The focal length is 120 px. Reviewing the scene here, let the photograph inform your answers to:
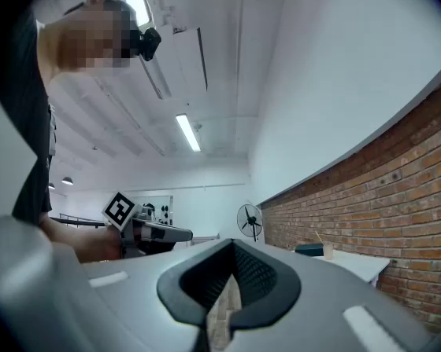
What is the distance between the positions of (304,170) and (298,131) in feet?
1.272

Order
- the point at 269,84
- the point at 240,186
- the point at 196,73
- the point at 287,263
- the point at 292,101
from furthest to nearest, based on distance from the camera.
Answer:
the point at 240,186 > the point at 269,84 > the point at 196,73 > the point at 292,101 > the point at 287,263

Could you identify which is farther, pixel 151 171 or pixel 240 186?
pixel 151 171

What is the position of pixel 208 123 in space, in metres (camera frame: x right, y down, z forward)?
(-0.296, -1.218, 2.676)

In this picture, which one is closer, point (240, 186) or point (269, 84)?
point (269, 84)

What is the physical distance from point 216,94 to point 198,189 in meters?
2.626

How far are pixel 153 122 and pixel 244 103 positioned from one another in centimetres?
220.3

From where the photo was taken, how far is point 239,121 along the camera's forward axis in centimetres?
249.0

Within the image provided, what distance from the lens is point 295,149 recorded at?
105.6cm

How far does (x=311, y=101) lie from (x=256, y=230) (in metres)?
2.630

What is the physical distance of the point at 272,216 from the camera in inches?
87.49

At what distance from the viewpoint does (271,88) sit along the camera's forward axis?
139.1cm

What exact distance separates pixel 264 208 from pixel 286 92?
8.135ft

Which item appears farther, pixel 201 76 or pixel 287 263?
pixel 201 76

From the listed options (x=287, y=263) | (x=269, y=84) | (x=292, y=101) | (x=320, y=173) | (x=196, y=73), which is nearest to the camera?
(x=287, y=263)

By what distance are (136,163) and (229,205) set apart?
12.935 ft

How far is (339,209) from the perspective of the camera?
25.36 inches

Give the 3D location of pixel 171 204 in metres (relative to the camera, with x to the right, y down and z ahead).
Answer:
(-1.587, 0.904, 3.657)

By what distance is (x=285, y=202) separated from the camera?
5.373 ft

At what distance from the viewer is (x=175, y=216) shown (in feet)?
11.446

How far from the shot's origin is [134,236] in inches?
7.71

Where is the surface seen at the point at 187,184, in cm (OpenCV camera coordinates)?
(-104.3, 25.8, 375.9)

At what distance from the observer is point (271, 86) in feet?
4.590
